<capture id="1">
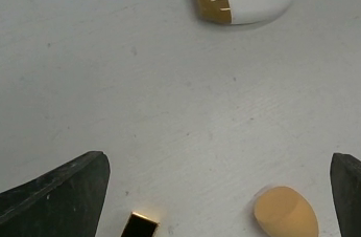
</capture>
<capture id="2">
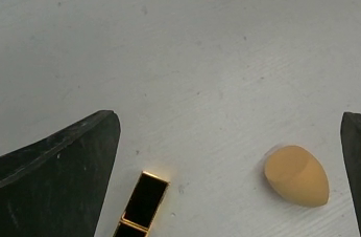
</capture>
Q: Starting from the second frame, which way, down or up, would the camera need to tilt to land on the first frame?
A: up
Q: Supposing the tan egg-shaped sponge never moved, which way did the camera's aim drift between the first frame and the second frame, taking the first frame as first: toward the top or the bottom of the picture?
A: the bottom
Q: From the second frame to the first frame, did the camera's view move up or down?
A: up
